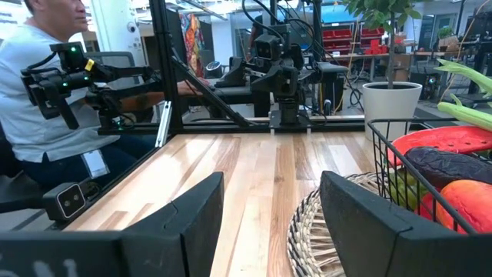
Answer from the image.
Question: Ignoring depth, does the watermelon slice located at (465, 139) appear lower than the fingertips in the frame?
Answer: no

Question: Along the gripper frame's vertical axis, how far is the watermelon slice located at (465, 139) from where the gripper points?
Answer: 6.4cm down

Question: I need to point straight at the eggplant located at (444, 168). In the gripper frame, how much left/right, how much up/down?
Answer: 20.9cm to the right and 7.1cm down

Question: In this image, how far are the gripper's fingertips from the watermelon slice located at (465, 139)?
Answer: 37.0cm

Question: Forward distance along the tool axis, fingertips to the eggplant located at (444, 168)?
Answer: 15.2cm

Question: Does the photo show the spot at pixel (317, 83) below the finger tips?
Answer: no

